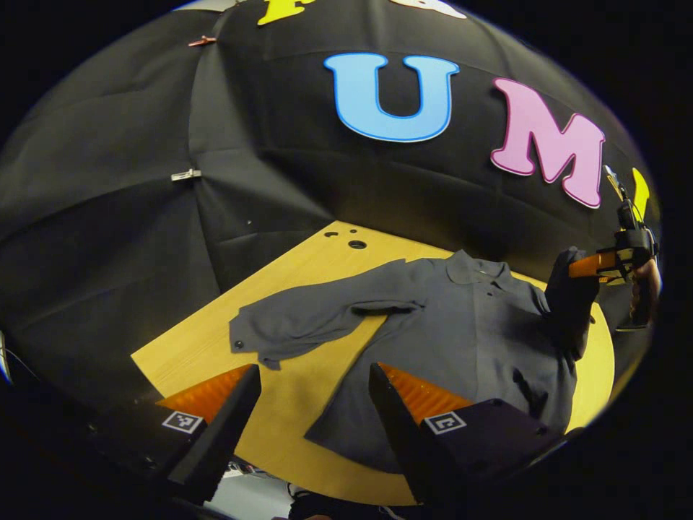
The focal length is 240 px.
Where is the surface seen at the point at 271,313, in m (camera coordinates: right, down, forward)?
(-0.131, 0.106, 0.380)

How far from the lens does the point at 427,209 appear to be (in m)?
0.613

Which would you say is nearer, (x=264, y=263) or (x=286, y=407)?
(x=286, y=407)

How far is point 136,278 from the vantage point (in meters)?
0.503

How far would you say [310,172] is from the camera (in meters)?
0.685

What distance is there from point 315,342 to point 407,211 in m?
0.493

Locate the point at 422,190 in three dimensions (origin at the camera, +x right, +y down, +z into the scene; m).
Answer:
(0.210, -0.212, 0.577)

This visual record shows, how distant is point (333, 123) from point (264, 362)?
64.9 centimetres

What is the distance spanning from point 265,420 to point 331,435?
0.087 m

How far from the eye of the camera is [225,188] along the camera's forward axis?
665mm

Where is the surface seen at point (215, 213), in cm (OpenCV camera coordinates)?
(-43.8, -18.4, 67.8)

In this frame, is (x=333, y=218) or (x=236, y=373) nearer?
(x=236, y=373)

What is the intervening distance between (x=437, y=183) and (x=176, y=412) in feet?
2.130

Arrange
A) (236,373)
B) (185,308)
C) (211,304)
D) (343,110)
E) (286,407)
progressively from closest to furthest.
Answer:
(236,373) → (286,407) → (211,304) → (343,110) → (185,308)

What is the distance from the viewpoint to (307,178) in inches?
27.80

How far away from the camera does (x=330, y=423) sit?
0.712 ft

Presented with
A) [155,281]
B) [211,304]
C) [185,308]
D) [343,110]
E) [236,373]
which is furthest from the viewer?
[185,308]

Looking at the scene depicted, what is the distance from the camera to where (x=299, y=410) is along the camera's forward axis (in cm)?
23.4

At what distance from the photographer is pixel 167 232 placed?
1.870 ft

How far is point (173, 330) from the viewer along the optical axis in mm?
316

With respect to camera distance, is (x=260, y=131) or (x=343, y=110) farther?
(x=260, y=131)

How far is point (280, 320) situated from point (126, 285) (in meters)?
0.577

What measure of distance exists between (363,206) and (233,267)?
528 millimetres
